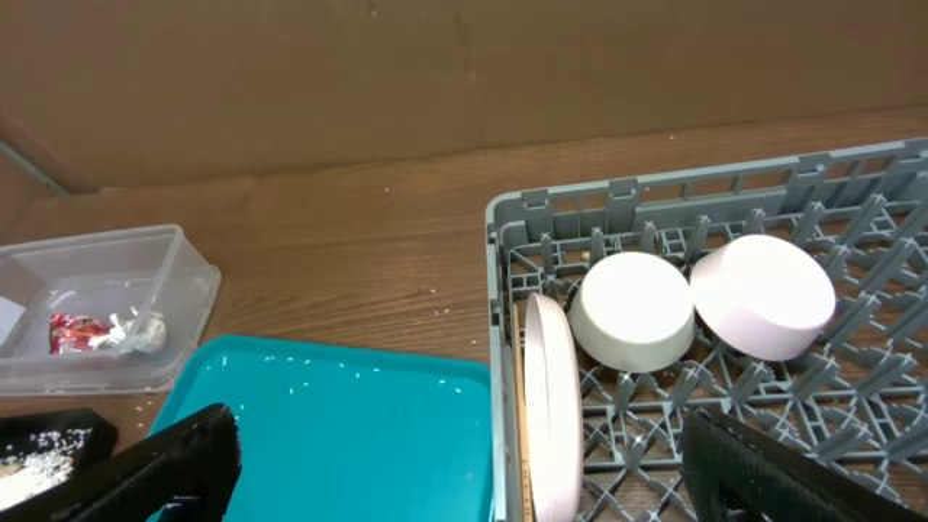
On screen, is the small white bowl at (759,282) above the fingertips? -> yes
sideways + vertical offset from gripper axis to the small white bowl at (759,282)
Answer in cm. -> 25.9 cm right; 11.6 cm down
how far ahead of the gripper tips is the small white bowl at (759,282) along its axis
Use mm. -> approximately 293 mm
